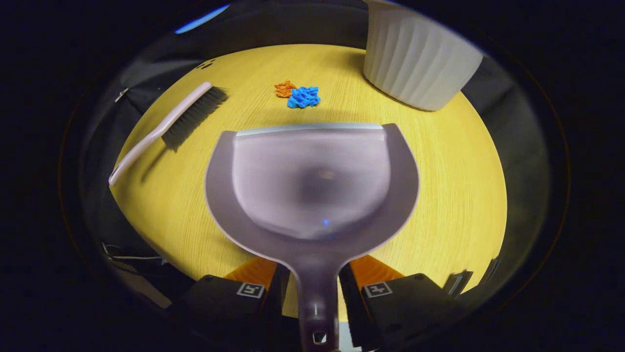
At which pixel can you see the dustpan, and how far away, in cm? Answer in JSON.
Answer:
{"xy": [312, 181], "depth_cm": 16.2}

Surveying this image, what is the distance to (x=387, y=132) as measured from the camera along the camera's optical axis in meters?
0.16

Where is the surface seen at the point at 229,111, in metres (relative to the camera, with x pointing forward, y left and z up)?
(0.208, 0.138, 0.128)

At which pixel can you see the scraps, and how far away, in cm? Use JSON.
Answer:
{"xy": [299, 96], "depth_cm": 19.2}

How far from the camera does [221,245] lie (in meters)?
0.14

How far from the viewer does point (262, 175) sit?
0.536 ft

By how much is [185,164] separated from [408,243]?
1.065 ft

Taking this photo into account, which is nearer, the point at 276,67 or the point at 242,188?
the point at 242,188

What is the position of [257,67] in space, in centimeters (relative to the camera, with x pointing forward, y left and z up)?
(25.7, 13.3, 30.1)

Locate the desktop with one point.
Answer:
(449, 161)

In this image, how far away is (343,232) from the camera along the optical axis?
0.14m

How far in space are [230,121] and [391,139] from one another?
0.743 feet

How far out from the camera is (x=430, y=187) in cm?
16.0

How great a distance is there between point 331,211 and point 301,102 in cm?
17.1

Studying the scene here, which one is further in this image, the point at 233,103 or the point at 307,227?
the point at 233,103

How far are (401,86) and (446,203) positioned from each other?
0.678 feet

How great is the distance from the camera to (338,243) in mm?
130

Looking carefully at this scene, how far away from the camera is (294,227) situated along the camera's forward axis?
0.485 ft

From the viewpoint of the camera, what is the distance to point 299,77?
0.761 feet

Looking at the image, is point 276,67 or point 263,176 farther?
point 276,67
